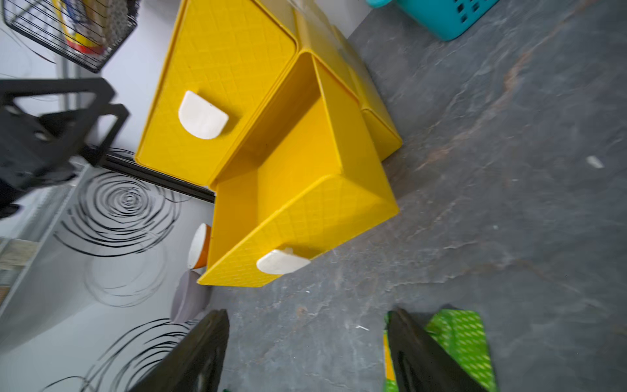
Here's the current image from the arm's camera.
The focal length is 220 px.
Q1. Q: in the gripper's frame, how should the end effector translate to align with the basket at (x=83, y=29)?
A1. 27.7 centimeters left, 13.8 centimeters up.

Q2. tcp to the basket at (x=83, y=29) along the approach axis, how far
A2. 25.9 centimeters.

